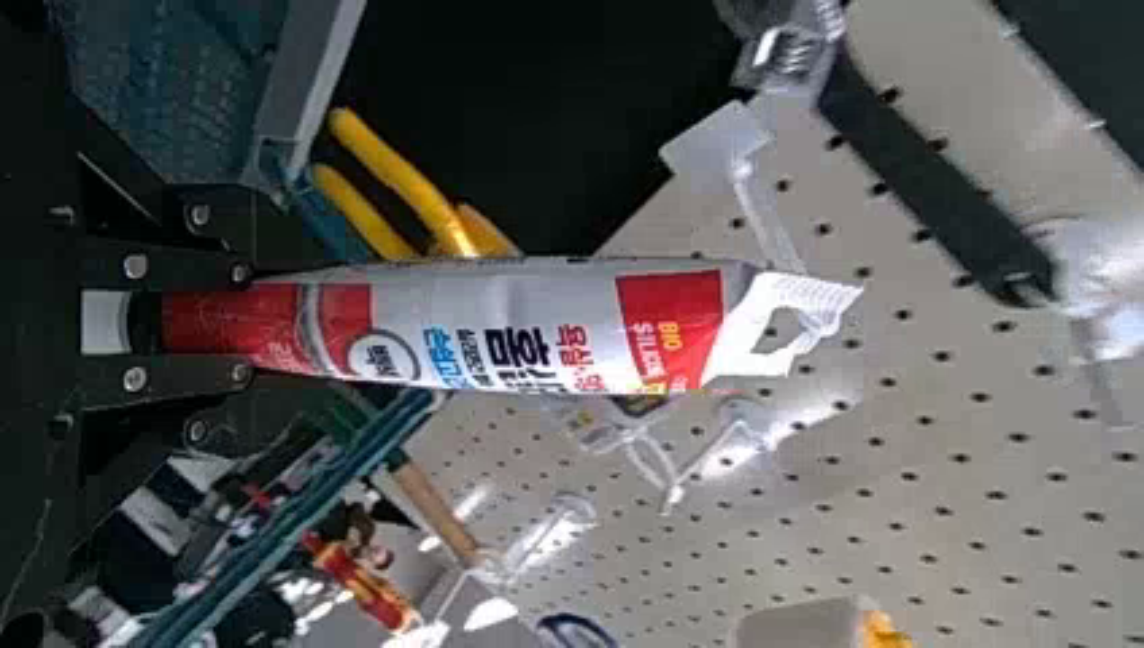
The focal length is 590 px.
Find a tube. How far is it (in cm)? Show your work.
Location: (500, 325)
Endpoints: (509, 260), (509, 390)
Span in pixels = 390 - 260 = 130 px
Real span: about 2.2 cm
Distance from the camera = focal length * real span / span in pixels = 590 * 2.2 / 130 = 10.0 cm
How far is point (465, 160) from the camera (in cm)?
37.8
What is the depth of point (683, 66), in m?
0.291
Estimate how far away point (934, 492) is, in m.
0.325
